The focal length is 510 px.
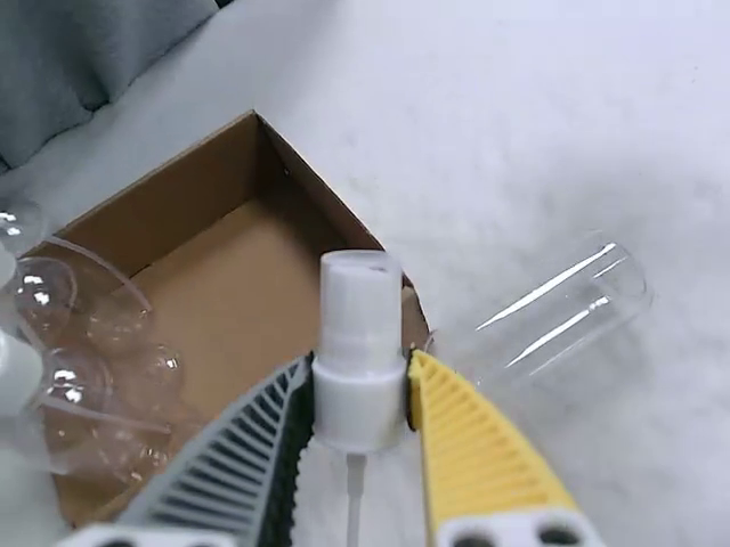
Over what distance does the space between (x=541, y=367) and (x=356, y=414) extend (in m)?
0.145

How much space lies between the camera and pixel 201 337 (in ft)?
0.907

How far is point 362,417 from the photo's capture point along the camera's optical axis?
12.0 cm

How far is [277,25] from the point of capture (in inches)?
16.21

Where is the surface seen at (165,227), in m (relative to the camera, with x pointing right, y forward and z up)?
(-0.116, 0.299, 0.027)

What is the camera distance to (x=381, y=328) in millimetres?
123

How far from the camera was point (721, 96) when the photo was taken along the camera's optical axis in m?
0.296

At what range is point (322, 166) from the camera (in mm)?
326

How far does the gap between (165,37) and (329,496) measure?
351 millimetres

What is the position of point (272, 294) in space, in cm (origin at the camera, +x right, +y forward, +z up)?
(-5.2, 28.3, -1.1)

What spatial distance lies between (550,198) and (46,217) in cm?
32.6

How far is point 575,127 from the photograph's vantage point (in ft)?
0.999

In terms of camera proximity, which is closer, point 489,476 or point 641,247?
point 489,476

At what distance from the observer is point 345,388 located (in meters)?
0.119

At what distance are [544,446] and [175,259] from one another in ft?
0.737

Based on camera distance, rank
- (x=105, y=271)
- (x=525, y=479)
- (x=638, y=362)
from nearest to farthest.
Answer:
(x=525, y=479) → (x=638, y=362) → (x=105, y=271)

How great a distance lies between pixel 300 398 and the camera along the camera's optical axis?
117 millimetres

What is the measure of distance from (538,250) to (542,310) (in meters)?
0.035

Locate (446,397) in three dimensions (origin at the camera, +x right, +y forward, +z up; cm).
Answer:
(1.7, 11.2, -2.7)

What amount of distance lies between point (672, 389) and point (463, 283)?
0.103m

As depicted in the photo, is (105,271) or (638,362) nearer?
(638,362)

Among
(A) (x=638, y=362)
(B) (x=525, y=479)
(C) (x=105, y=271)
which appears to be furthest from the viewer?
(C) (x=105, y=271)
